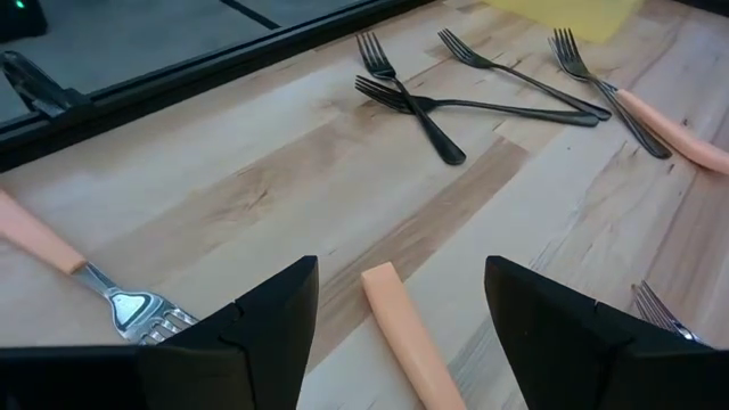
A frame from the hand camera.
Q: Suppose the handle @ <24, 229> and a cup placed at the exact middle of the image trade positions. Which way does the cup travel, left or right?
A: left
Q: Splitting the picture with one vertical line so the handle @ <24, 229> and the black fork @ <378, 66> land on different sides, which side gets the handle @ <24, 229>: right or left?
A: left
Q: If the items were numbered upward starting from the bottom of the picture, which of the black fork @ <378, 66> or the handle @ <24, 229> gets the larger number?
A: the black fork
